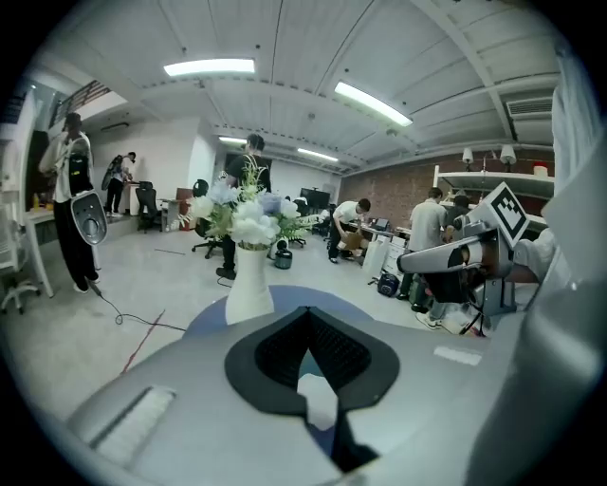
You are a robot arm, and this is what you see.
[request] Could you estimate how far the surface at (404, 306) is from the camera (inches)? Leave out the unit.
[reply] 62.7
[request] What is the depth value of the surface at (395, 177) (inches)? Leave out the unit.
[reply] 120.0
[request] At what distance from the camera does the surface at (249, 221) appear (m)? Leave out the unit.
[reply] 0.171
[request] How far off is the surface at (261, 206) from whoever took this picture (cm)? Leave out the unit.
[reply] 19.2
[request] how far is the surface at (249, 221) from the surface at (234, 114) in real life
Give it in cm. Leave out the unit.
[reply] 384.9
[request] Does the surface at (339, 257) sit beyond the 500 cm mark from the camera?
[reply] no
